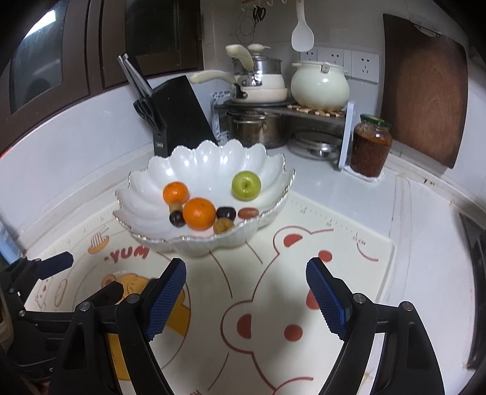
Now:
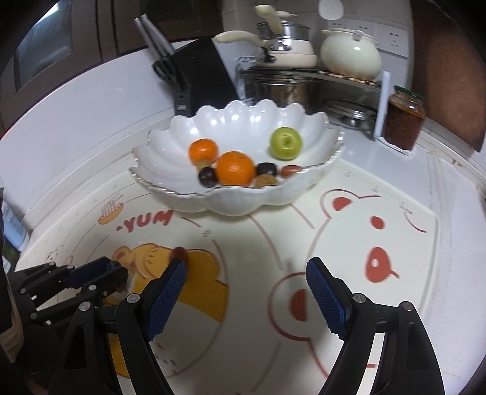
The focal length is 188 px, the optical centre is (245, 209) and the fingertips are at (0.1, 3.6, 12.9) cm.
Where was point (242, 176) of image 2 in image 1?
[203, 221]
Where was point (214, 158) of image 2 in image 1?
[184, 200]
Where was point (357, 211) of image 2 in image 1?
[306, 246]
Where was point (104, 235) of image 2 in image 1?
[93, 264]
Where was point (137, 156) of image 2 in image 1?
[119, 198]
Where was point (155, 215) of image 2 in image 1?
[136, 249]
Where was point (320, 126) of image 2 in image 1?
[278, 168]
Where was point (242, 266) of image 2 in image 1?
[202, 294]
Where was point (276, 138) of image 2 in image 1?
[237, 181]
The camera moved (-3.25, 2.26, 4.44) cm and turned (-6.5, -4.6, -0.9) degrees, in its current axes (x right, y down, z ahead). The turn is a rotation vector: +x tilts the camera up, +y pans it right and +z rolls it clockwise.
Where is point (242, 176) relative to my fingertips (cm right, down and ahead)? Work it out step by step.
Same point in image 1: (203, 221)
Lens distortion: small
With the camera's turn undone = (203, 221) rotated by (6.5, 4.6, 0.9) degrees = (219, 199)
Disparity in x = 219 - 242 = -23 px
Pixels from centre = 219 - 245 = -26 px
Depth = (focal length × move right - pixels from centre × move ahead) / disparity = (188 × (-3.25) - (-26) × 4.44) / (-23) = (-611 - (-115.44)) / (-23) = -495.56 / (-23) = 21.5 cm
Right of the camera = (x - centre x) × depth / focal length = (242 - 245) × 21.5 / 188 = -0.3 cm
Down from the camera = (y - centre y) × depth / focal length = (176 - 209) × 21.5 / 188 = -3.8 cm
Offset = (right, down, depth) - fingertips = (-0.3, -3.8, 21.5) - (0.1, 3.6, 12.9) = (-0.4, -7.4, 8.6) cm
Would the fingertips close on that exact spot? no
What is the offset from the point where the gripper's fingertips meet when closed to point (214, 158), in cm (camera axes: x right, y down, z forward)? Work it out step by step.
Same point in image 1: (184, 200)
Lens distortion: too large to triangulate
Depth by eye ≈ 27.1 cm
Right of the camera ≈ -4.6 cm
Down from the camera ≈ -7.6 cm
Offset = (right, down, depth) - fingertips = (-4.6, -7.6, 27.1) - (0.1, 3.6, 12.9) = (-4.7, -11.2, 14.2) cm
Would the fingertips close on that exact spot? no
